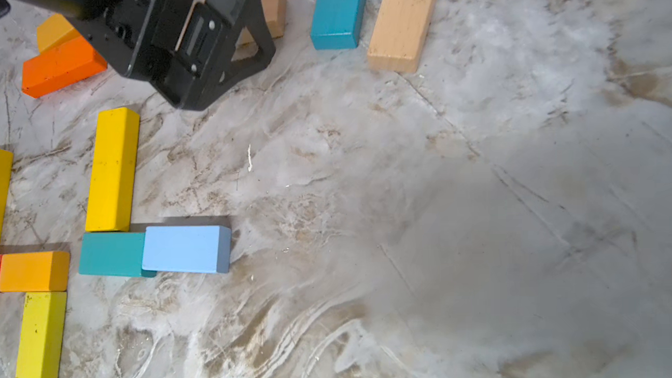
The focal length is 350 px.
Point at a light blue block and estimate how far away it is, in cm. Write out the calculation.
Location: (181, 249)
Endpoints: (185, 271), (187, 226)
Span in pixels = sqrt((187 - 185)^2 + (271 - 226)^2) = 45 px
True span ≈ 2.8 cm
Depth = focal length * true span / span in pixels = 350 * 2.8 / 45 = 21.8 cm
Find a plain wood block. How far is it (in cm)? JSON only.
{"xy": [396, 41], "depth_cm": 20.5}
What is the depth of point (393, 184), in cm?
20.5
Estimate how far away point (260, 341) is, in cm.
21.7
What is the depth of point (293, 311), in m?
0.213
